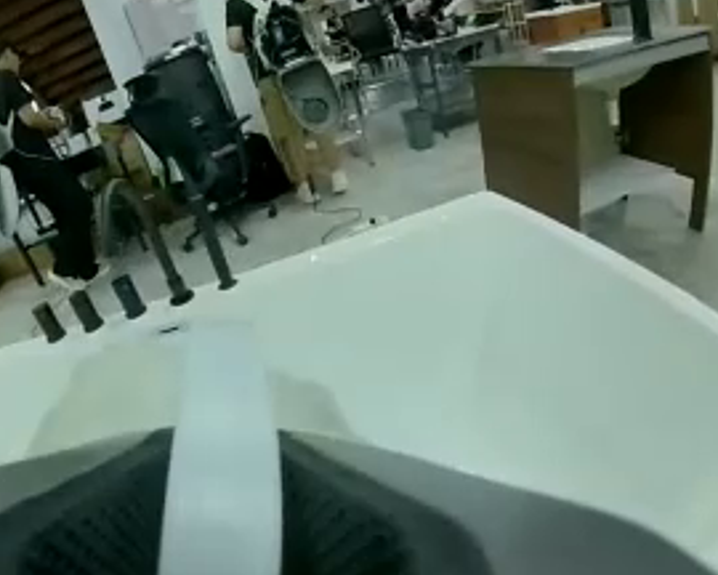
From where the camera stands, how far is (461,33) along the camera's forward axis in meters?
2.835

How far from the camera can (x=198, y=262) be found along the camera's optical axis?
7.383 ft

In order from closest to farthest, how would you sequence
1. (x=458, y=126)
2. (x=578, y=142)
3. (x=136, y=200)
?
(x=136, y=200) < (x=578, y=142) < (x=458, y=126)

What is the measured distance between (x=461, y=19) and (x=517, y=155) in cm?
218.1

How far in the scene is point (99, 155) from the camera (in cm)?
220.4

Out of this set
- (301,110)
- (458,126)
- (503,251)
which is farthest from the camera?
(458,126)

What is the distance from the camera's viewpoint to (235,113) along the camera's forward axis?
294.8 cm

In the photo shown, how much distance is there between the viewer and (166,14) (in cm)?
346.0

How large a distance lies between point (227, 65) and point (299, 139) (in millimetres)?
889

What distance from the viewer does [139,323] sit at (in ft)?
2.331

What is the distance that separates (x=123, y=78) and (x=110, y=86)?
2.199 feet

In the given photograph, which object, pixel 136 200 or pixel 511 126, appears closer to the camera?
pixel 136 200

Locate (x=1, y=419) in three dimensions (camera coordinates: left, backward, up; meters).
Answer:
(0.797, -0.685, -0.345)

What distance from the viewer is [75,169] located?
7.111ft

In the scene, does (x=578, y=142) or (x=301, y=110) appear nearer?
(x=578, y=142)

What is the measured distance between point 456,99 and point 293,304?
10.434 feet

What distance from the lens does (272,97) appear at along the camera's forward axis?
2.291 meters

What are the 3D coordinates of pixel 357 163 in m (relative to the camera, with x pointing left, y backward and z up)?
(-0.016, -3.103, 0.956)

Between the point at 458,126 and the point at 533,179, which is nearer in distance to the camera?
the point at 533,179

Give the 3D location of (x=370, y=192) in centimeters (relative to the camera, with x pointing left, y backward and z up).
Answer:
(-8.9, -253.3, 58.5)

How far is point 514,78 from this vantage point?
3.779 feet

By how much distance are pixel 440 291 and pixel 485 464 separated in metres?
0.366

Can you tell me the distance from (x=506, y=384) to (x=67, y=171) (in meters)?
2.640
